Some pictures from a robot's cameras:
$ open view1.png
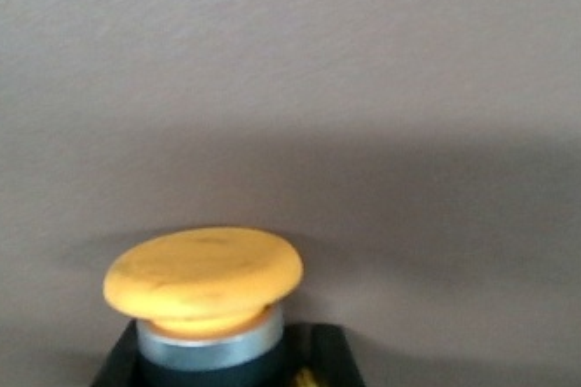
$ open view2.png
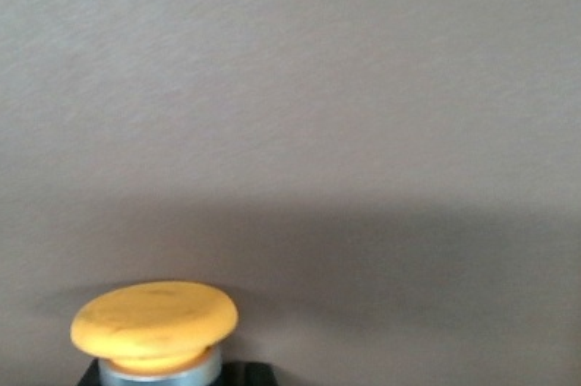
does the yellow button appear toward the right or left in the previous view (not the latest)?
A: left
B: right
A: left
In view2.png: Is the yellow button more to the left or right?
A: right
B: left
B: left
